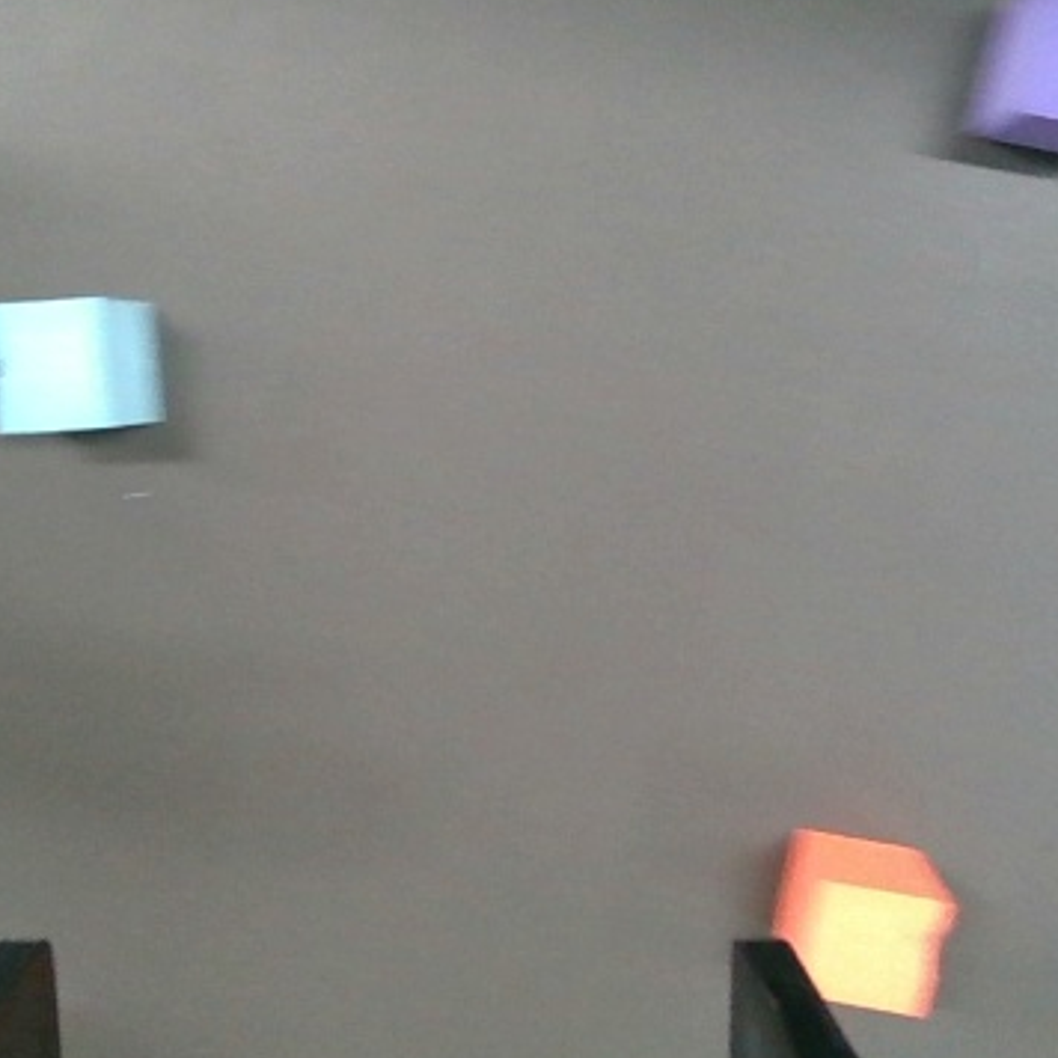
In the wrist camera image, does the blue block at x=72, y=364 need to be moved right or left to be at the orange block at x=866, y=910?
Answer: Right
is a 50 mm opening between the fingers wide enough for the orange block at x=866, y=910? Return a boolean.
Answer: False
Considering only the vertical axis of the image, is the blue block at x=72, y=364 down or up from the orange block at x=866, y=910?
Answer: Up
